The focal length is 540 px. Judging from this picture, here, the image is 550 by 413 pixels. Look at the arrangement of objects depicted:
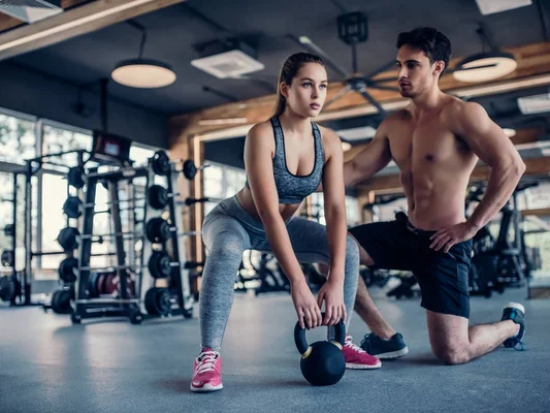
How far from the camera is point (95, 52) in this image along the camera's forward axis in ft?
20.5

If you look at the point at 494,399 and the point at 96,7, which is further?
the point at 96,7

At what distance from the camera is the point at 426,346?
7.99 ft

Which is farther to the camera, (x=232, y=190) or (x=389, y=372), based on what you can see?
(x=232, y=190)

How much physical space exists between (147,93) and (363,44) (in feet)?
10.8

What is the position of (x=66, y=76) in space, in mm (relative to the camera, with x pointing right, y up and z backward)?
(-2703, 1679, -7013)

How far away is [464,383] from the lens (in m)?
1.62

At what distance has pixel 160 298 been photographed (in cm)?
439

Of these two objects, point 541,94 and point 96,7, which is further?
point 541,94

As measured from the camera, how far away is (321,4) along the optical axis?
208 inches

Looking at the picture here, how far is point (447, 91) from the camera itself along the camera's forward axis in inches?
264

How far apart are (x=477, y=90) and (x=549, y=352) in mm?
5046

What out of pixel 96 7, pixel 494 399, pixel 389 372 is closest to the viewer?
pixel 494 399

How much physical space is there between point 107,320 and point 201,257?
3.48 metres

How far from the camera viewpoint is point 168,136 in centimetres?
886

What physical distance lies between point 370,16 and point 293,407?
4.88 meters

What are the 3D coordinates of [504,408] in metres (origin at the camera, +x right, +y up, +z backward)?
(0.56, -0.50, -1.33)

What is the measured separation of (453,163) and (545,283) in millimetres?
6458

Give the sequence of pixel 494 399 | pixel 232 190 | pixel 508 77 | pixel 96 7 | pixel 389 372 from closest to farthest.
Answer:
pixel 494 399 < pixel 389 372 < pixel 96 7 < pixel 508 77 < pixel 232 190

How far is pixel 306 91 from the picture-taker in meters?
1.70

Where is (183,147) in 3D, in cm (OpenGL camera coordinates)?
(-147, 95, -865)

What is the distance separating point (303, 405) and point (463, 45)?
19.3ft

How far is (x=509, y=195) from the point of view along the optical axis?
1.88 metres
